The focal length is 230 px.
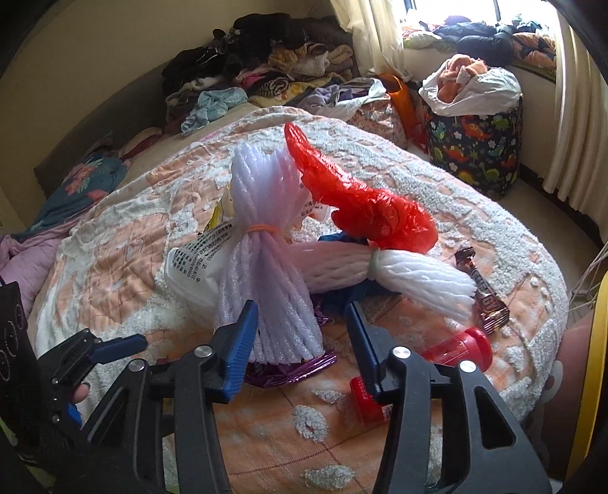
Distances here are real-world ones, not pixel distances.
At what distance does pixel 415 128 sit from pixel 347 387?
1554mm

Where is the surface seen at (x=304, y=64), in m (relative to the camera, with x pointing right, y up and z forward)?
(0.012, 1.213, 1.168)

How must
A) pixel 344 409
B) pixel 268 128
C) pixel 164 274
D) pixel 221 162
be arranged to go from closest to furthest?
pixel 344 409 → pixel 164 274 → pixel 221 162 → pixel 268 128

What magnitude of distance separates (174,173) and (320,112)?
889 mm

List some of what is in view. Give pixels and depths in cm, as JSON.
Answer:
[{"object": "brown wrapper", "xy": [482, 296], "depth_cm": 13.7}, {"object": "red tube", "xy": [456, 347], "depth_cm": 10.9}]

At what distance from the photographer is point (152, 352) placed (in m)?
0.176

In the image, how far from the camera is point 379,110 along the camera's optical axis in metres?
1.053

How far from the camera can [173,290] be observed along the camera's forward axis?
0.467 ft

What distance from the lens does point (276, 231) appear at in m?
0.143

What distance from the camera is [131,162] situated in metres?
1.065

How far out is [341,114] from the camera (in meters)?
1.022

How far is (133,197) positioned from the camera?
48.2 centimetres

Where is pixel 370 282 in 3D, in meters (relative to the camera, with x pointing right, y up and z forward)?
(0.047, -0.022, 0.156)

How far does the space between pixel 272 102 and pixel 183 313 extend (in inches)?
57.82

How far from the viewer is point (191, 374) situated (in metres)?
0.062

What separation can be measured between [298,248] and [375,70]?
162.6 cm

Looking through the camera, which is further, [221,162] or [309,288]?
[221,162]

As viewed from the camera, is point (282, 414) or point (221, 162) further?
point (221, 162)
